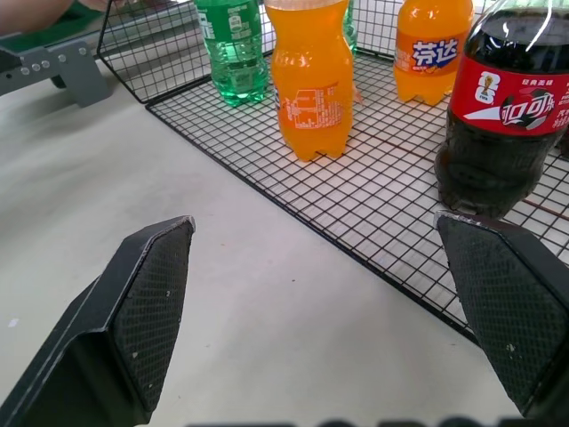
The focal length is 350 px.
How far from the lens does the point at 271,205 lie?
246mm

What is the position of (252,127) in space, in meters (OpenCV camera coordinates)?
(-0.026, -0.081, 0.334)

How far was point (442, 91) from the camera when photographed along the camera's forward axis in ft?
1.059

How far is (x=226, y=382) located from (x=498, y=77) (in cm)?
19.6

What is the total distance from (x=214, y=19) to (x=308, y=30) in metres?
0.135

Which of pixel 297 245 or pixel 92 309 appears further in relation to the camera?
pixel 297 245

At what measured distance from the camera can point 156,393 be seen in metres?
0.070

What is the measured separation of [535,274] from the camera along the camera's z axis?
6.4 centimetres

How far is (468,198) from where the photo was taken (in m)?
0.214

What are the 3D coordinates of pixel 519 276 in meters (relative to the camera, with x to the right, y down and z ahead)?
(0.047, 0.012, 0.068)

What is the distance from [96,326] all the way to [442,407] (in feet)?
0.458

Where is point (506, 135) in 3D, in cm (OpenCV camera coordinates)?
(11.9, -4.1, 18.3)

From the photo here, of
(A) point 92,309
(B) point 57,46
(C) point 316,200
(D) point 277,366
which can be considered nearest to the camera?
(A) point 92,309

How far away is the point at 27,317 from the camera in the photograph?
20.1 cm

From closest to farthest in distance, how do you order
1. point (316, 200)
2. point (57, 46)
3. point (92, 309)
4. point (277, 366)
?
1. point (92, 309)
2. point (277, 366)
3. point (316, 200)
4. point (57, 46)

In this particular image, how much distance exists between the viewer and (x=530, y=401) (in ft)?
0.212

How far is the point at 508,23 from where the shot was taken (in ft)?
0.560

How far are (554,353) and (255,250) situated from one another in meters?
0.167

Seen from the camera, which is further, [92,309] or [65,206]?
[65,206]

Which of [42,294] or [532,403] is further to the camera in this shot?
[42,294]

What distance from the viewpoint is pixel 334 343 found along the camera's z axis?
16.7 cm

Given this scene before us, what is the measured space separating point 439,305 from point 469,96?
11.2 centimetres

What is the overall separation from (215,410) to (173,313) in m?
0.094
